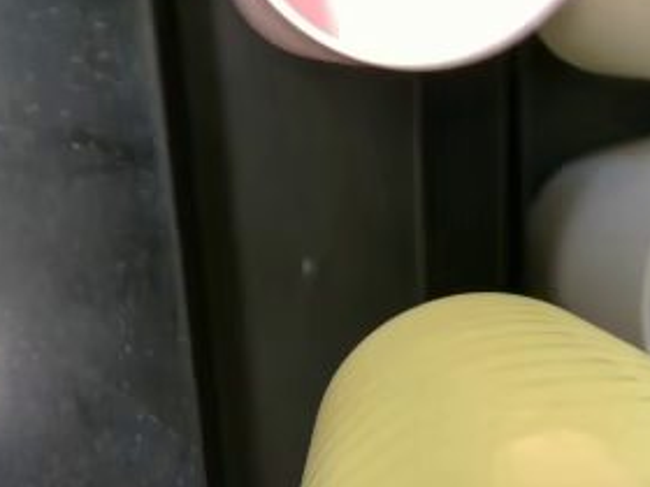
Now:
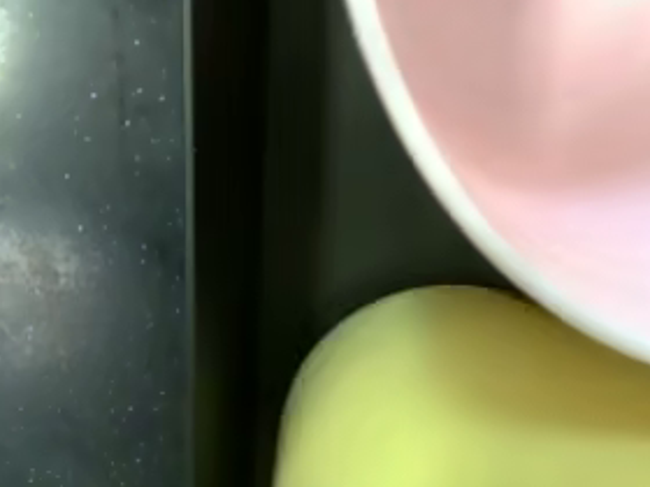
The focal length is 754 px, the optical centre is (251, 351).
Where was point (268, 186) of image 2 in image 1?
[190, 107]
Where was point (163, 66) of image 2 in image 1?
[117, 42]
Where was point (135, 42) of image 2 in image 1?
[98, 29]
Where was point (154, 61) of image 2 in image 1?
[111, 39]
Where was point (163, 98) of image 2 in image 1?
[119, 61]
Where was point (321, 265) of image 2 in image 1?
[230, 153]
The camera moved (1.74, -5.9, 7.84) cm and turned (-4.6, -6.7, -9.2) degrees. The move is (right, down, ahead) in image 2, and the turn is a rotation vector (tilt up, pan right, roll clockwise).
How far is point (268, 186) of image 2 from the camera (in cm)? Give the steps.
Match in image 1: (190, 107)
Lens distortion: small
Corrected for the turn = (190, 107) rotated by (4.6, 6.7, 9.2) degrees = (323, 39)
Shift in y = 39 − 186 = -147 px
Pixels from centre = 39 − 351 = -312 px
Depth = (focal length × move down − pixels from centre × move ahead) / shift = (754 × (-5.9) − (-312) × 7.84) / (-147) = (-4448.6 − (-2446.08)) / (-147) = -2002.52 / (-147) = 13.6 cm
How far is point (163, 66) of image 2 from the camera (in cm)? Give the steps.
Match in image 1: (117, 42)
Lens distortion: small
Corrected for the turn = (117, 42) rotated by (4.6, 6.7, 9.2) degrees = (260, -39)
Shift in y = -39 − 66 = -105 px
Pixels from centre = -39 − 351 = -390 px
Depth = (focal length × move down − pixels from centre × move ahead) / shift = (754 × (-5.9) − (-390) × 7.84) / (-105) = (-4448.6 − (-3057.6)) / (-105) = -1391 / (-105) = 13.2 cm
